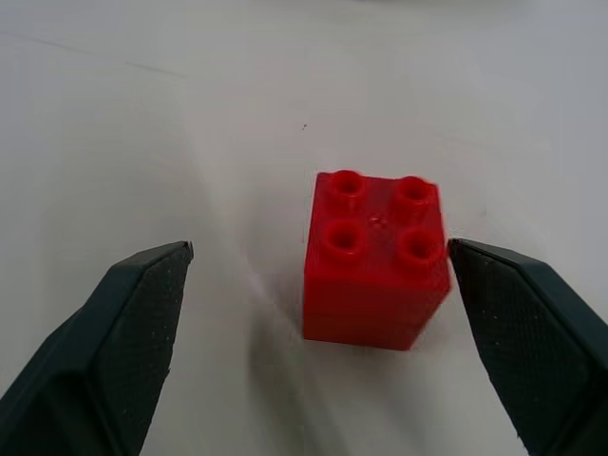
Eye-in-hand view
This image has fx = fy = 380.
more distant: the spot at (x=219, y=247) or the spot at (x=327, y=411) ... the spot at (x=219, y=247)
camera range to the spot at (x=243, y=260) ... 0.13 m
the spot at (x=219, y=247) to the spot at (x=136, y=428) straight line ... 0.07 m
